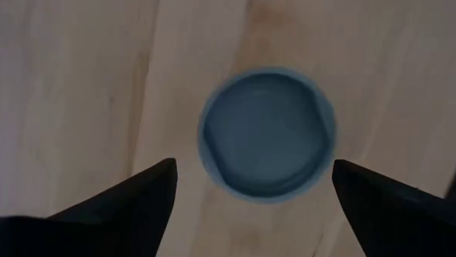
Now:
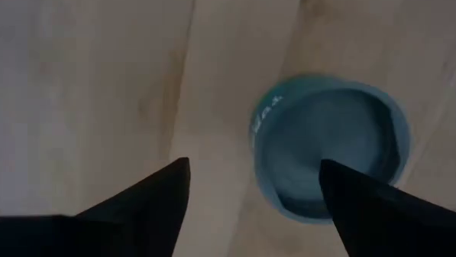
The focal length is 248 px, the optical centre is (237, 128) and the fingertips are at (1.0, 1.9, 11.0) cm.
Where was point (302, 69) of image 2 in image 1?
[249, 68]
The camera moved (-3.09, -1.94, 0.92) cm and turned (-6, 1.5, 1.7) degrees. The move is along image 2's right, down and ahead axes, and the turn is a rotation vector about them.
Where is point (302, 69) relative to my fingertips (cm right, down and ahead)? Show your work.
Same point in image 1: (249, 68)
Lens distortion: small
Corrected for the turn = (249, 68) rotated by (6, -1.5, -1.7) degrees = (241, 40)
Disparity in x = 241 - 302 = -61 px
Pixels from centre = 241 - 237 = 4 px
Depth = (focal length * move right - pixels from centre * move ahead) / disparity = (248 * (-3.09) - 4 * 0.92) / (-61) = (-766.32 - 3.68) / (-61) = -770 / (-61) = 12.6 cm
Right of the camera = (x - centre x) * depth / focal length = (302 - 237) * 12.6 / 248 = 3.3 cm
Down from the camera = (y - centre y) * depth / focal length = (69 - 128) * 12.6 / 248 = -3.0 cm
From the fingertips = (right, down, depth) - fingertips = (3.3, -3.0, 12.6) - (1.0, 1.9, 11.0) = (2.3, -4.9, 1.6) cm
Between the fingers? no
